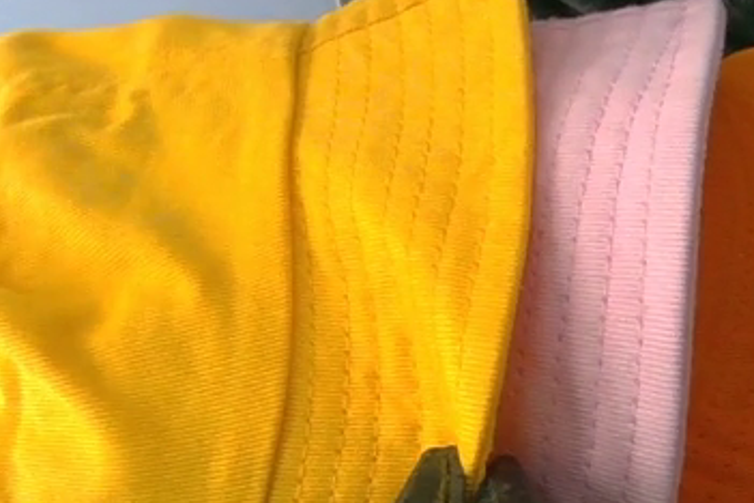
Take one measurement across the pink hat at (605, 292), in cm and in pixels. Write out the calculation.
True size ≈ 2.6 cm
Opposite edges: (523, 285), (692, 301)
Size in the image = √((692 - 523)² + (301 - 285)²) = 170 px
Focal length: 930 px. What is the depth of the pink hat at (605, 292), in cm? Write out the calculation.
Distance from the camera = focal length × true size / size in the image = 930 × 2.6 / 170 = 14.2 cm
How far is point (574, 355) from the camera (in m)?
0.139
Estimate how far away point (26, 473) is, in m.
0.145
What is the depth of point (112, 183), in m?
0.160
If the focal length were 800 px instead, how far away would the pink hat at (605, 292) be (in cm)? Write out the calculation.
Distance from the camera = focal length × true size / size in the image = 800 × 2.6 / 170 = 12.2 cm
